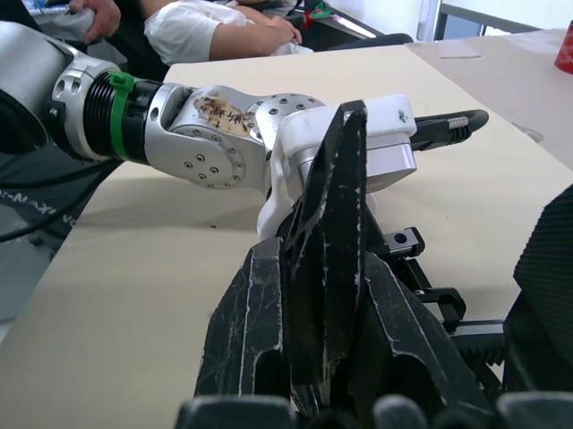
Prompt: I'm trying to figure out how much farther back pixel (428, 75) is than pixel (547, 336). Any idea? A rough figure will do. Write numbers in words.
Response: thirty-eight centimetres

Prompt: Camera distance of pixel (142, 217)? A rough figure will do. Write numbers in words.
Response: twenty-seven centimetres

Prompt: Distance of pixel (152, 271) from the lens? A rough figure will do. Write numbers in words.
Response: twenty-two centimetres

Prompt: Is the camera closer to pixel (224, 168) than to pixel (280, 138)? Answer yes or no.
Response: no

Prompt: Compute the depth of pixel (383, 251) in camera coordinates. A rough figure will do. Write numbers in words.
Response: fifteen centimetres

